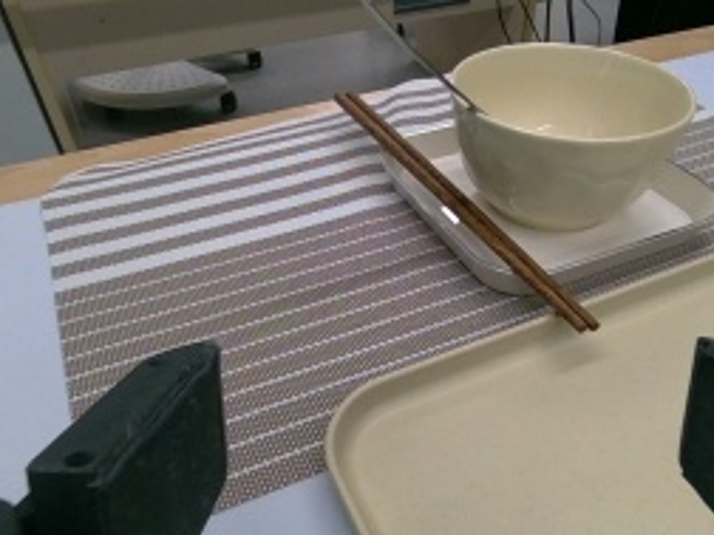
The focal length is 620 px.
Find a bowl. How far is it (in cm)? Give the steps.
Pixel: (568, 142)
Edges: (460, 137), (681, 137)
Size in the image = 681 − 460 = 221 px
Real size ≈ 10.1 cm
Depth = focal length × real size ÷ size in the image = 620 × 10.1 ÷ 221 = 28.3 cm
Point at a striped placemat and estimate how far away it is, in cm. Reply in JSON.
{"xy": [247, 242], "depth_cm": 32.8}
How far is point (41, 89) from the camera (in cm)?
120.1
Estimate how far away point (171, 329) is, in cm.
27.9
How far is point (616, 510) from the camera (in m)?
0.21
